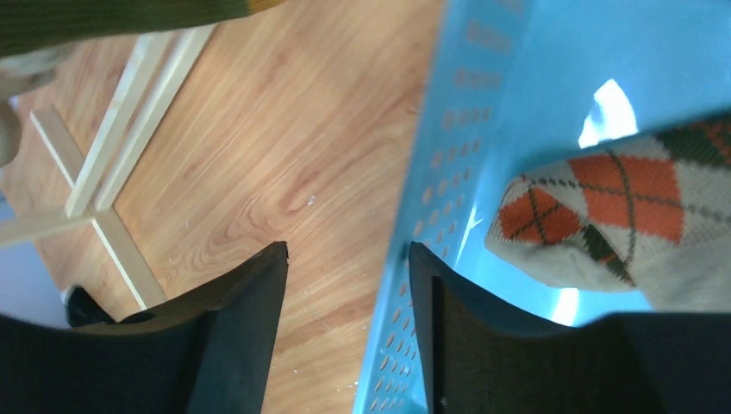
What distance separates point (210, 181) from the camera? roughly 12.9 inches
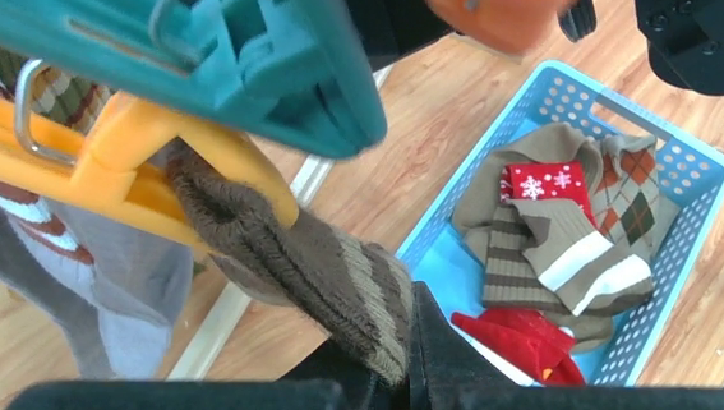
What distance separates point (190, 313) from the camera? roughly 20.1 inches
